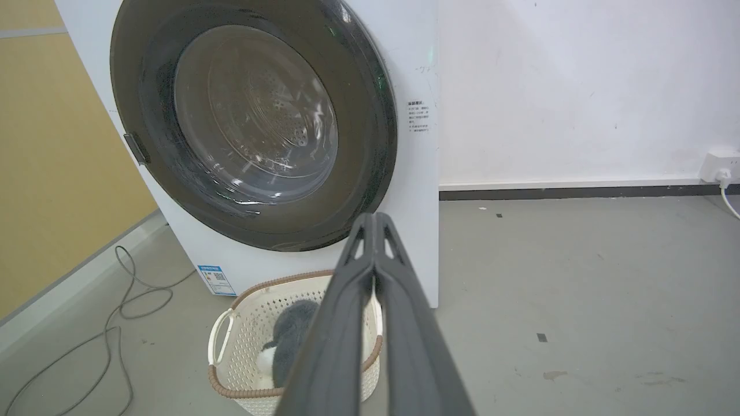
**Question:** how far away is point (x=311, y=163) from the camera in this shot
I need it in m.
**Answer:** 0.53 metres

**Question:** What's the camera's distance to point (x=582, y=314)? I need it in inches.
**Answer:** 24 inches

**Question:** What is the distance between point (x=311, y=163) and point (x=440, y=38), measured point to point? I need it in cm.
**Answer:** 55 centimetres

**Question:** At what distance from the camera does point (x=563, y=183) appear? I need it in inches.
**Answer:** 37 inches

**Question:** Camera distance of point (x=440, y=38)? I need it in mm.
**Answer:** 779 millimetres

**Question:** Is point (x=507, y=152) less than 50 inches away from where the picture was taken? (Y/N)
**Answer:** Y

